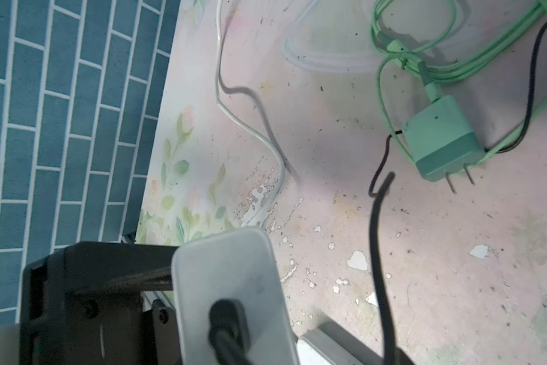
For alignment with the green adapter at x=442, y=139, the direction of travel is right.
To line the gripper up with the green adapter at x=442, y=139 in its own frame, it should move 111 mm to the right and 31 mm up.
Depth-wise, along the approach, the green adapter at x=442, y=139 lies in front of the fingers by 137 mm.
